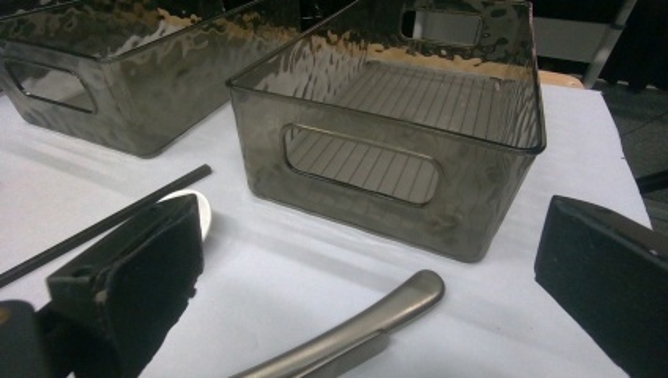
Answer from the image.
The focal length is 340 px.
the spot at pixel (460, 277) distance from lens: 17.9 cm.
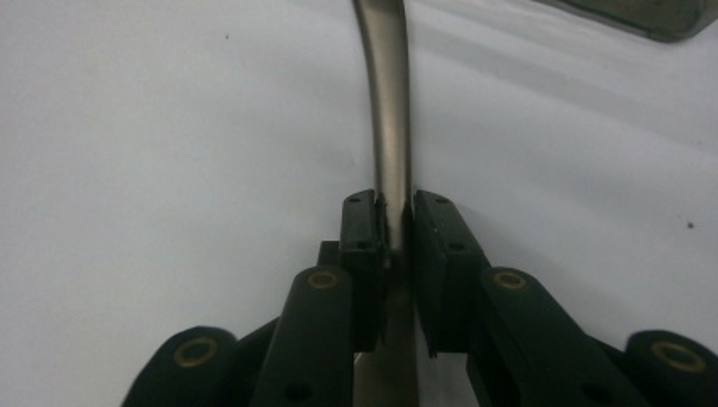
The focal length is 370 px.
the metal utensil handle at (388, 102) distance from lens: 10.9 cm.
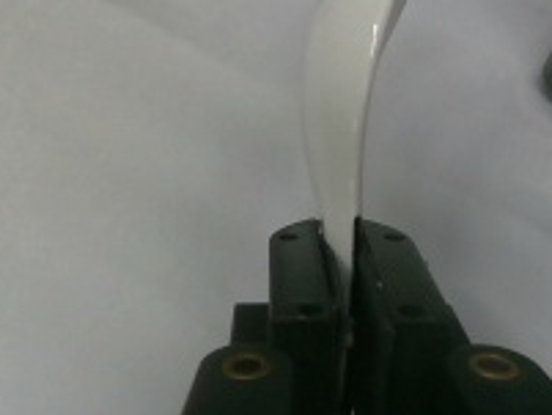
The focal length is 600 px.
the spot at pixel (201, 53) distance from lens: 17.3 cm.
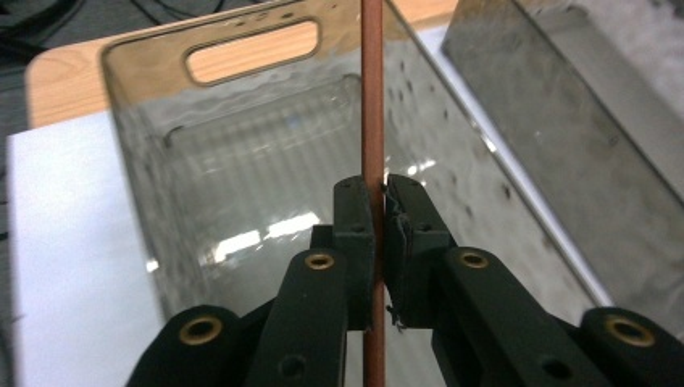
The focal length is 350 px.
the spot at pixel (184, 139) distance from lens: 23.9 cm.
